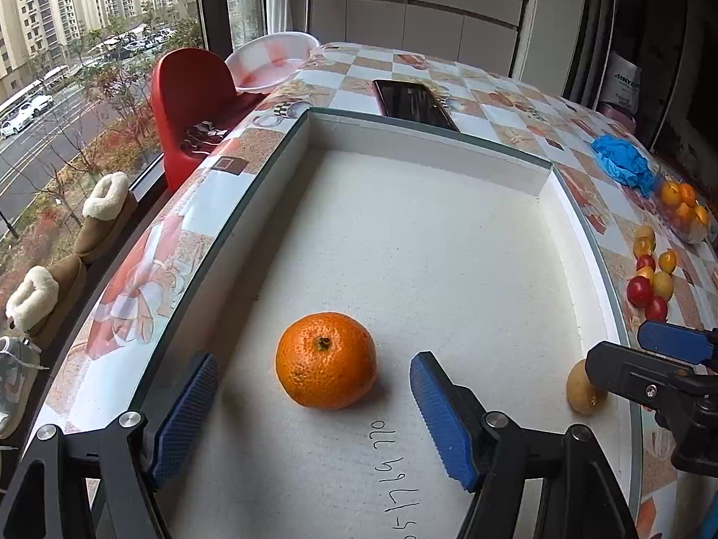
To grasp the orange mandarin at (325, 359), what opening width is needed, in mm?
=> Something like 36 mm.
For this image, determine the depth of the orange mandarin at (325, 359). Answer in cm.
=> 10.2 cm.
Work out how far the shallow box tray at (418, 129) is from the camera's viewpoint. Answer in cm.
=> Looks like 21.7 cm.
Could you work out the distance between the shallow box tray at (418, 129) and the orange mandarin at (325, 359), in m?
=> approx 0.197 m
